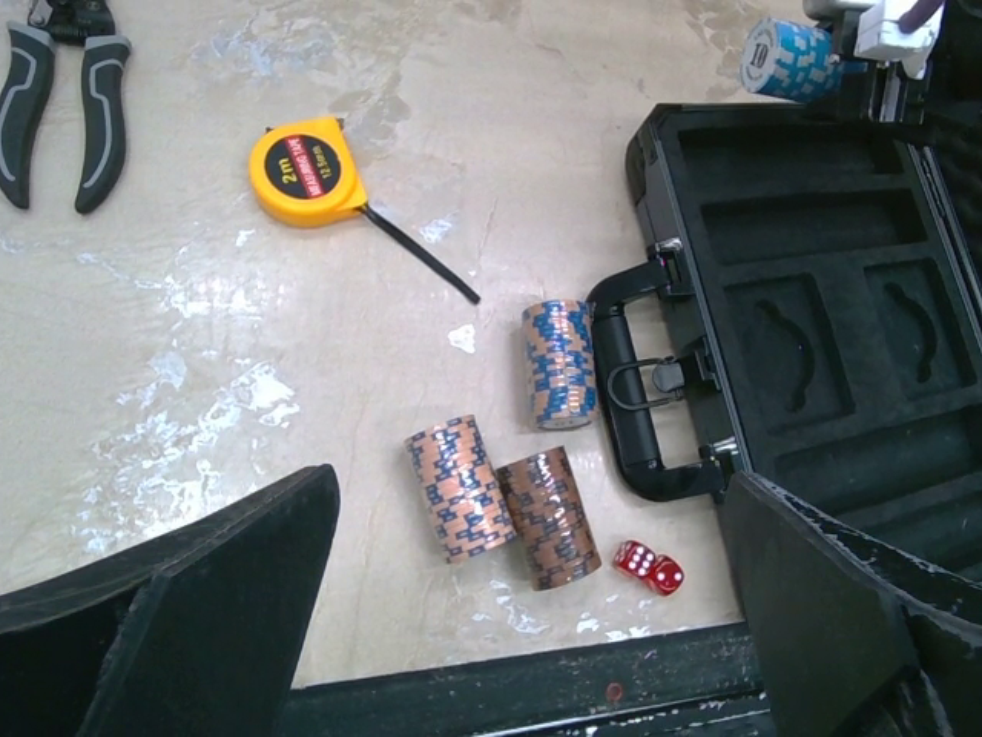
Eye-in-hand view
<question>If I'm looking through this camera, how far away is the yellow tape measure at column 304, row 175?</question>
<answer>About 36.6 centimeters.</answer>
<question>what's the side-to-side gap from the fingers to the handle at column 25, row 95</question>
<answer>Roughly 27.5 centimeters left.</answer>
<question>In which lateral direction, left or right, does the red die at column 666, row 576 sit relative to the gripper?</question>
<answer>My answer: right.</answer>
<question>How far forward must the end effector still travel before its fingertips come level with the handle at column 25, row 95?</question>
<answer>The handle at column 25, row 95 is 25.5 centimeters ahead.</answer>
